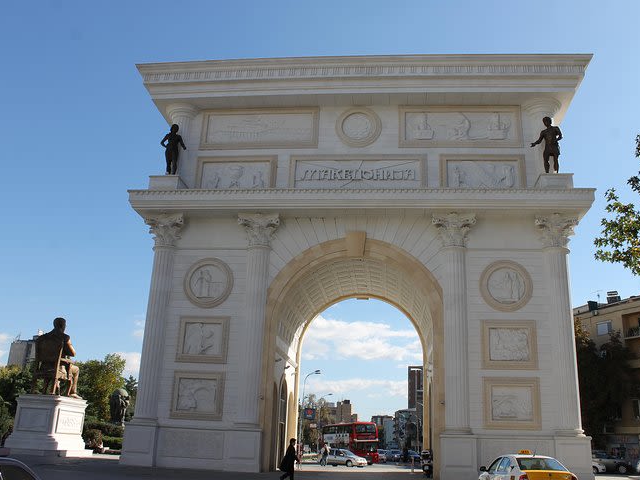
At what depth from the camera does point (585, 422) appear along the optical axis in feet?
166

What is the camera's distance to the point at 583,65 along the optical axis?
85.8 ft

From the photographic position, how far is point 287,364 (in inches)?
1201

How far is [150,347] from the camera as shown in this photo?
24723 millimetres

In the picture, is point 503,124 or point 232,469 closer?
point 232,469

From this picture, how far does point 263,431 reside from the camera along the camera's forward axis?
78.3ft

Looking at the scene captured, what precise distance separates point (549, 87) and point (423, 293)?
1030 centimetres

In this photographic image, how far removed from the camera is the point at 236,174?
27.2 meters

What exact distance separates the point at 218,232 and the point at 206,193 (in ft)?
5.96

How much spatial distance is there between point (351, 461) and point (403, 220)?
25.1 m

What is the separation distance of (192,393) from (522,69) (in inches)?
760

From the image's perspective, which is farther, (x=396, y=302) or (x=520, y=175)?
(x=396, y=302)

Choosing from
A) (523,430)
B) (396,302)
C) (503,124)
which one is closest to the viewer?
(523,430)

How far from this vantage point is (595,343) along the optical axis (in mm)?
58405

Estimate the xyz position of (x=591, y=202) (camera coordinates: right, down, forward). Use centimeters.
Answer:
(1073, -148, 2427)

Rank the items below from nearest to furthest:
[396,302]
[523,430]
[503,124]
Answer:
[523,430] → [503,124] → [396,302]

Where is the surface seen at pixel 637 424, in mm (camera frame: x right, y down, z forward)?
(27041, 15714, 52271)

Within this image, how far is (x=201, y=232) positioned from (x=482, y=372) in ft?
42.4

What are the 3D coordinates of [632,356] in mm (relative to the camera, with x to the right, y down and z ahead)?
(27993, 10436, 54981)

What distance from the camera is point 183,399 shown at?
24.4 meters

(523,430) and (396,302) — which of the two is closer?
(523,430)

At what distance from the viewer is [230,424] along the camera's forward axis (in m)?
23.8

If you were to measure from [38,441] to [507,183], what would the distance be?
2084 cm
